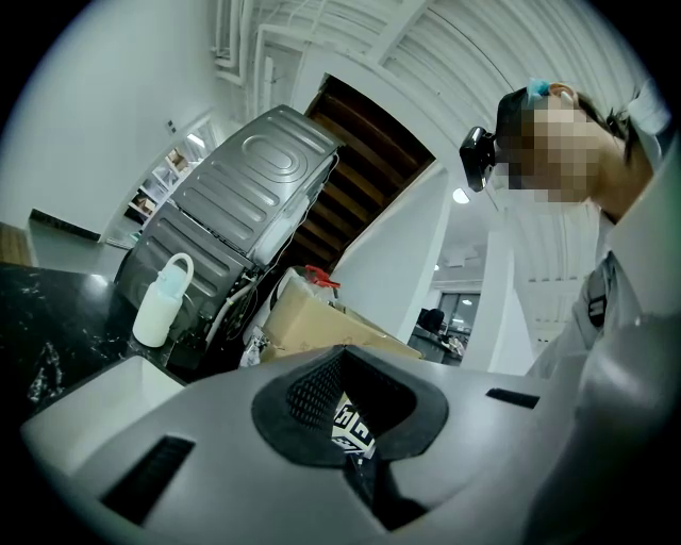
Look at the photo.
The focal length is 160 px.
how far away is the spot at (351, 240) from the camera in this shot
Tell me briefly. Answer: 2132 mm.
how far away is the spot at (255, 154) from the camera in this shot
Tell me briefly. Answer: 629 mm.
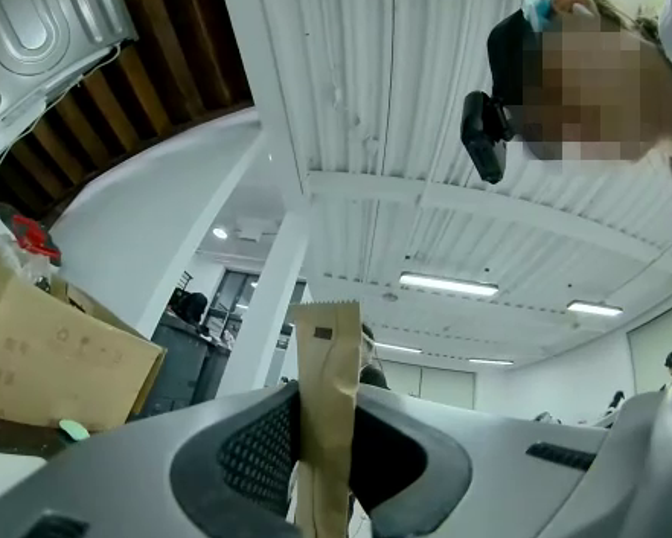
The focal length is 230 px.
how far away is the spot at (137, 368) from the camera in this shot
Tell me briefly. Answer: 528 mm.
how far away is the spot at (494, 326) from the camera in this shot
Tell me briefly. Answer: 4260 mm.
